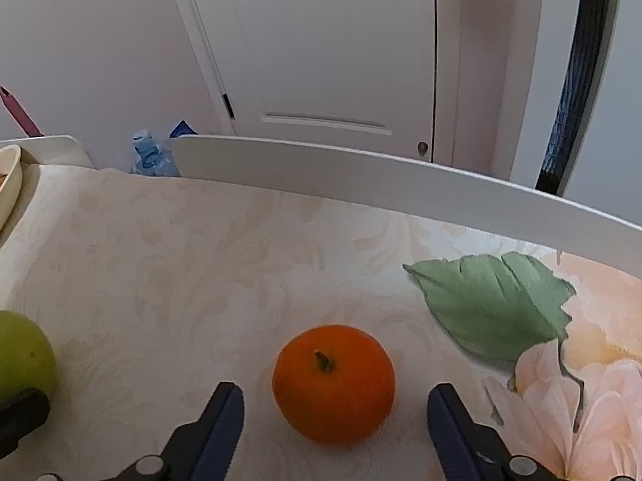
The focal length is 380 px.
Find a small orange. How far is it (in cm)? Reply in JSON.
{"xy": [333, 382], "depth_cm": 10.4}
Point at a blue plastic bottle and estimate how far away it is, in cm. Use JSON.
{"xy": [149, 158], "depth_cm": 83.2}
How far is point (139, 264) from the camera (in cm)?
17.6
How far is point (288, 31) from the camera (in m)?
0.90
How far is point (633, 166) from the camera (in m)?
0.15
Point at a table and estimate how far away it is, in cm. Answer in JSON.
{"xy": [185, 271], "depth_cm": 16.9}
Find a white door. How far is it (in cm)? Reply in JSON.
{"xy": [332, 2], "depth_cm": 77.3}
